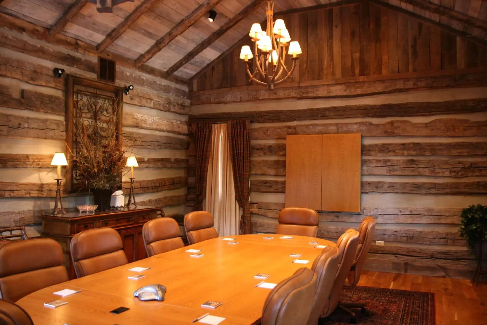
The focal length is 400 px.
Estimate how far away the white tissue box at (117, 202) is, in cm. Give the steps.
Opposite edges: (110, 201), (124, 201)
True size across the line of sight ≈ 18.5 cm
Apparent size = 124 - 110 = 14 px
Distance from the camera = focal length × true size / apparent size = 400 × 18.5 / 14 = 528.6 cm
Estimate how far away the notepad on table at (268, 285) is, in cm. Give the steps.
Opposite edges: (258, 286), (276, 284)
True size across the line of sight ≈ 11.0 cm
Apparent size = √((276 - 258)² + (286 - 284)²) = 18 px
Distance from the camera = focal length × true size / apparent size = 400 × 11.0 / 18 = 244.4 cm
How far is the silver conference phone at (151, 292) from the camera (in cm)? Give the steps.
Opposite edges: (133, 292), (165, 292)
True size across the line of sight ≈ 17.2 cm
Apparent size = 165 - 133 = 32 px
Distance from the camera = focal length × true size / apparent size = 400 × 17.2 / 32 = 215.0 cm
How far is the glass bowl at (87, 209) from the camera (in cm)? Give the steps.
Opposite edges: (76, 206), (97, 206)
True size across the line of sight ≈ 25.4 cm
Apparent size = 97 - 76 = 21 px
Distance from the camera = focal length × true size / apparent size = 400 × 25.4 / 21 = 483.8 cm
